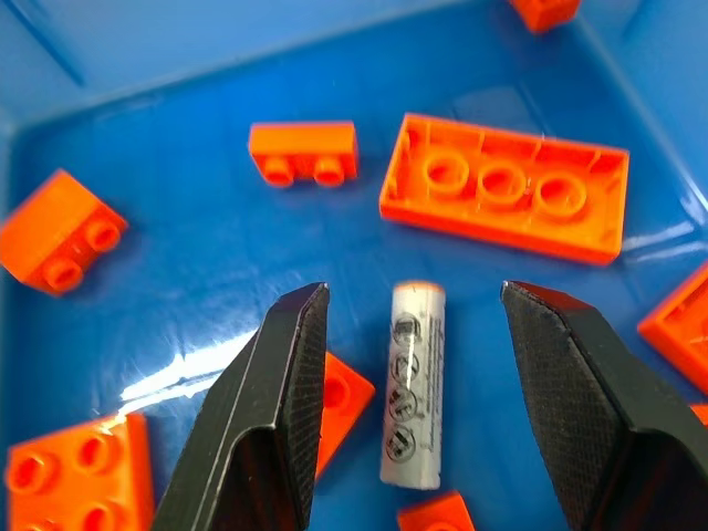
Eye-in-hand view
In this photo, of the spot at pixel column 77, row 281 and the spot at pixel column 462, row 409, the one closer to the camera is the spot at pixel column 462, row 409.
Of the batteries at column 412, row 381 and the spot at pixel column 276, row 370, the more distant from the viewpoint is the batteries at column 412, row 381.
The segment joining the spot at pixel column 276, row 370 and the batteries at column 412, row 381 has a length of 5 cm.
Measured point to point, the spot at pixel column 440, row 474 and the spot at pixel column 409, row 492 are 1 cm apart.
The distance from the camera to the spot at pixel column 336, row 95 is 16 cm.
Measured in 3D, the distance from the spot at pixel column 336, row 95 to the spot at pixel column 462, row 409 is 11 cm.
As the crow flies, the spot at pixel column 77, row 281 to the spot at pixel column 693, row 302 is 18 cm.
